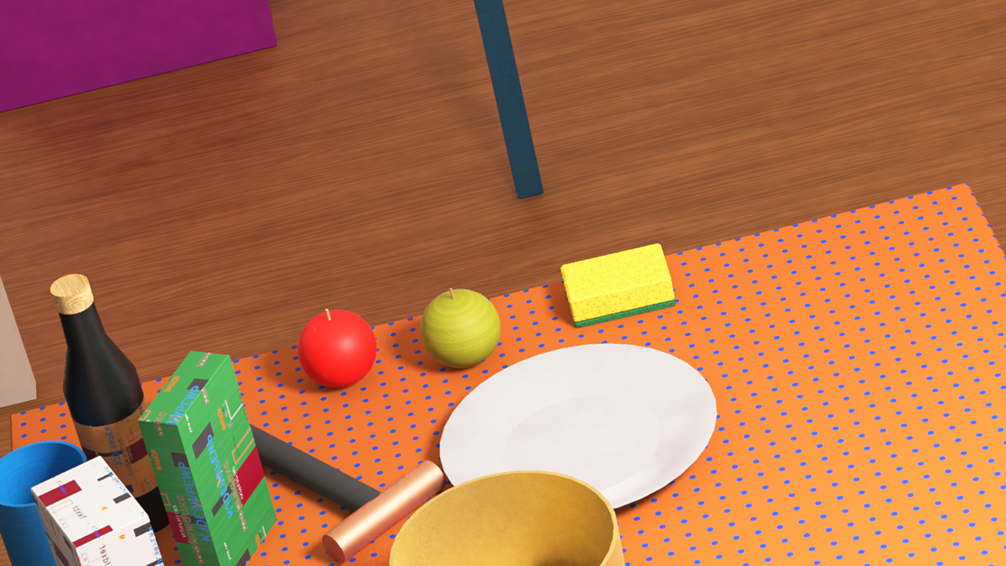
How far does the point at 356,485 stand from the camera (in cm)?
256.7

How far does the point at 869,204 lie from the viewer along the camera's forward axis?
434.6cm

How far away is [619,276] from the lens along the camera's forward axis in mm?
2729

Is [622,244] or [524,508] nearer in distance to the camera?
[524,508]

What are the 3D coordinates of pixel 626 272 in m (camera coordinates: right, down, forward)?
(0.105, -0.009, 2.732)

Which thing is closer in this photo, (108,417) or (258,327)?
(108,417)

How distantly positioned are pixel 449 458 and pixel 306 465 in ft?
0.39

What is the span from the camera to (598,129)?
463.0 centimetres

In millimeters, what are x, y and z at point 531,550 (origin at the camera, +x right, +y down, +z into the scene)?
(22, 205, 2466)

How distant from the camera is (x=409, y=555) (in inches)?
94.69

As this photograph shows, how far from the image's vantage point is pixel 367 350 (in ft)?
8.85

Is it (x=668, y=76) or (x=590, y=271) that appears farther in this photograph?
(x=668, y=76)

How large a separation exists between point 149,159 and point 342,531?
234.1 cm

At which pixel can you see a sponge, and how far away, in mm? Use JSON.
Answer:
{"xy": [618, 286], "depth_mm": 2718}

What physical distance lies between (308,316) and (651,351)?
177.2 cm

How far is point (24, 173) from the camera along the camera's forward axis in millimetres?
4832

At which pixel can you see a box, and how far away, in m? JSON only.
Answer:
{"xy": [208, 464], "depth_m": 2.482}

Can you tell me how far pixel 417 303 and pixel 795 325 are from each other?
171.6 centimetres

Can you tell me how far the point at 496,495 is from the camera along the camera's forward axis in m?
2.44
